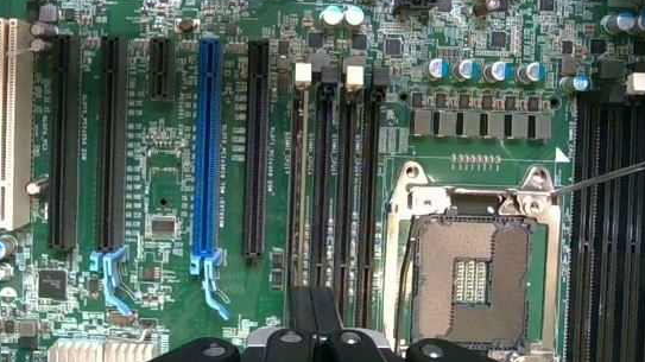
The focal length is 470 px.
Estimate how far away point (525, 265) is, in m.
0.204
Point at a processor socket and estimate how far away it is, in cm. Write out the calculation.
Position in the image: (475, 274)
Edges: (416, 277), (526, 285)
Size in the image = √((526 − 416)² + (285 − 277)²) = 110 px
True size ≈ 4.9 cm
Distance from the camera = focal length × true size / size in the image = 470 × 4.9 / 110 = 20.9 cm
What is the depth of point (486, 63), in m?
0.205
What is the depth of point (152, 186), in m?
0.204
